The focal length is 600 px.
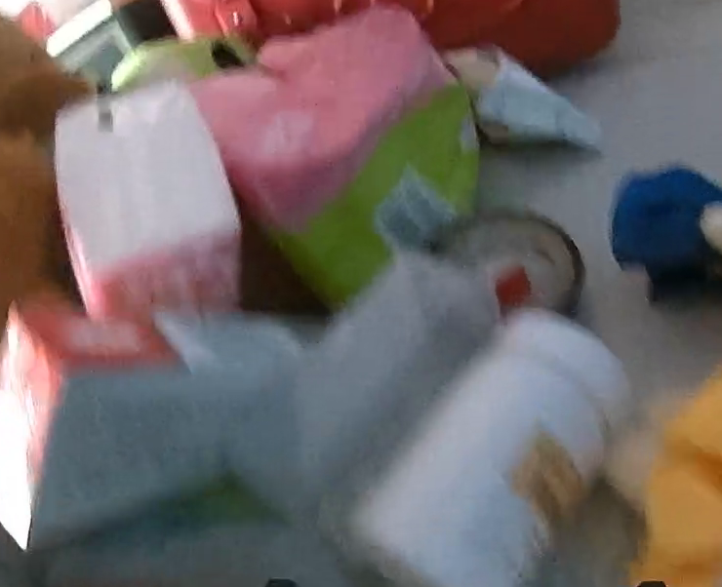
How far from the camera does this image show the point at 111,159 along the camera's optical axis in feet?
0.526

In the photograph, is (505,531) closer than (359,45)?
Yes

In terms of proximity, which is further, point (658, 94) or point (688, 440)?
point (658, 94)

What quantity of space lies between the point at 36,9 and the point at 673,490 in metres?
0.528

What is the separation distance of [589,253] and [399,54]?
0.100m

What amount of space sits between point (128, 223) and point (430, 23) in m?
0.252

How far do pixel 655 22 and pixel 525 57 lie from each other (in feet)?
0.376

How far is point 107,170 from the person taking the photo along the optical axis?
15.8 centimetres

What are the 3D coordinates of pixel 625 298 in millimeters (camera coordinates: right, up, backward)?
(84, 0, -180)

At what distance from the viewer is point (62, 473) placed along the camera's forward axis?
10.2 cm

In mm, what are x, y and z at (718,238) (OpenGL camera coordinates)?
(98, 20, -147)

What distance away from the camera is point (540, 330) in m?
0.155

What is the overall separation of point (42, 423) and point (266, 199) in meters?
0.099

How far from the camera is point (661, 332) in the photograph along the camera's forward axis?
6.47 inches

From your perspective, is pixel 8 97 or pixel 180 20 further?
pixel 180 20

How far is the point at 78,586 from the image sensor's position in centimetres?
11.0

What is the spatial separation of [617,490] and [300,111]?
0.150 m

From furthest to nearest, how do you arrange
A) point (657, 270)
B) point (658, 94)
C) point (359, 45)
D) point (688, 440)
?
point (658, 94), point (359, 45), point (657, 270), point (688, 440)

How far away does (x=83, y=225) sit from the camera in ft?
0.478

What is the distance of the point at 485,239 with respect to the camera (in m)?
0.200

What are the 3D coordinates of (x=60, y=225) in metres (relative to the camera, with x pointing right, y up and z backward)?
(-0.092, 0.025, -0.168)

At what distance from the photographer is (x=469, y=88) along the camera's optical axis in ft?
0.813

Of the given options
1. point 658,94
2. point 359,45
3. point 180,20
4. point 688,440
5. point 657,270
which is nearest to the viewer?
point 688,440
